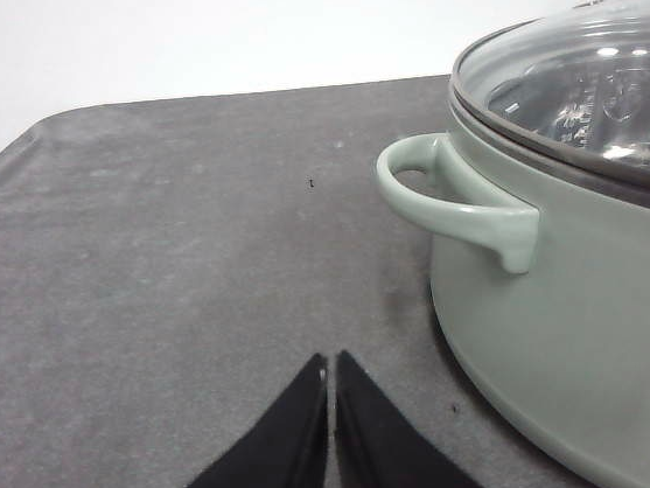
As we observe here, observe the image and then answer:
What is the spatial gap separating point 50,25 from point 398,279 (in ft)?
1.918

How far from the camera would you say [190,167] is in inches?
20.99

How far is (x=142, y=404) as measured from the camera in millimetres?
281

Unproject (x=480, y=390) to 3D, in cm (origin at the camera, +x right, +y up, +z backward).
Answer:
(7.3, -6.9, -24.8)

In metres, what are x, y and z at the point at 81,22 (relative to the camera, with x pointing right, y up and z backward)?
(-0.303, 0.275, -0.669)

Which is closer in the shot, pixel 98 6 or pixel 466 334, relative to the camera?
pixel 466 334

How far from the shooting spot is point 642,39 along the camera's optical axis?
29.1cm

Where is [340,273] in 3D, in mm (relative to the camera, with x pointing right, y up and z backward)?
(10, -20, -361)

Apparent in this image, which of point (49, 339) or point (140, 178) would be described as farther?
point (140, 178)

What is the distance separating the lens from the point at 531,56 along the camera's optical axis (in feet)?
0.917

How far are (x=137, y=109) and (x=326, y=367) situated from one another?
687mm

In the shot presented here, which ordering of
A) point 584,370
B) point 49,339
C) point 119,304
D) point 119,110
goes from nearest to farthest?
1. point 584,370
2. point 49,339
3. point 119,304
4. point 119,110

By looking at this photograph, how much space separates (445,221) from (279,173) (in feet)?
1.133

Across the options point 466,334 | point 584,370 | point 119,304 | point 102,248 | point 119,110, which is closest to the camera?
point 584,370

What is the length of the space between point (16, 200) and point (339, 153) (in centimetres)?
30.5

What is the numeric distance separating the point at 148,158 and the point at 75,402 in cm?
33.0

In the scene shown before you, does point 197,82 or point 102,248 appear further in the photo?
point 197,82

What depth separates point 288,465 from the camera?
0.263ft

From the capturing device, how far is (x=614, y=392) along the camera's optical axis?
0.174m

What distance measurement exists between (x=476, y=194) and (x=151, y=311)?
0.236m

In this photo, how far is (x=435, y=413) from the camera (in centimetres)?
25.8

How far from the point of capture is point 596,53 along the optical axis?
29.1 cm

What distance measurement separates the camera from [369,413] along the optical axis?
96 mm
